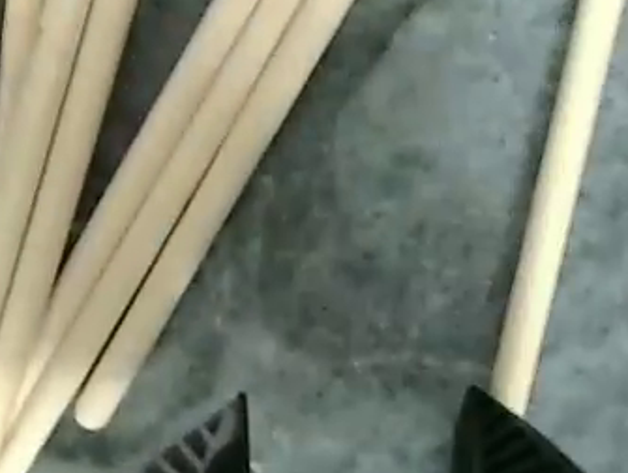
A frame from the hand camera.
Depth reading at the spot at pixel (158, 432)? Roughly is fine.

Roughly 0.15 m.

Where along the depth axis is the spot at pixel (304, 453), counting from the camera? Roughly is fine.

Roughly 0.15 m.

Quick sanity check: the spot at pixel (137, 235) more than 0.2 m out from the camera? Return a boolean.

False

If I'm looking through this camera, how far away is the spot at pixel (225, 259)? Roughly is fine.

Roughly 0.14 m.

